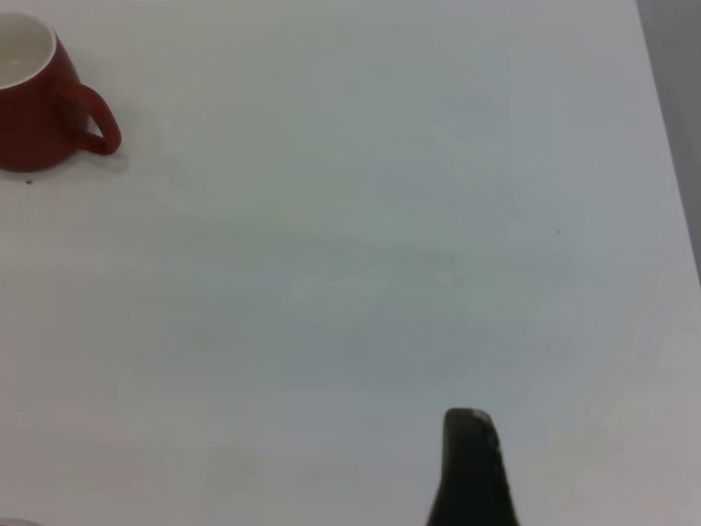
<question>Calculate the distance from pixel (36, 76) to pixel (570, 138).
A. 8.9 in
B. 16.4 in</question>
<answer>B.</answer>
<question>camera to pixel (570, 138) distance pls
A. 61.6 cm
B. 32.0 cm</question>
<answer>A.</answer>
